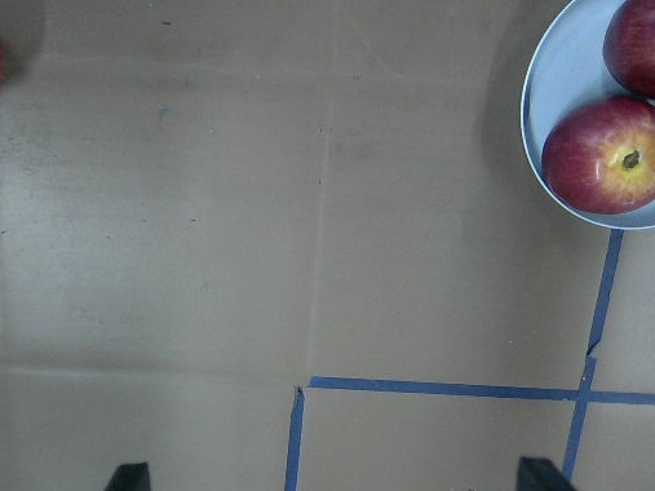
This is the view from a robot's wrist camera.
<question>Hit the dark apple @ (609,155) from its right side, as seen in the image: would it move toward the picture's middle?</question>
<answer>yes</answer>
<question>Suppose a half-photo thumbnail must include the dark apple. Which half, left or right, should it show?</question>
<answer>right</answer>
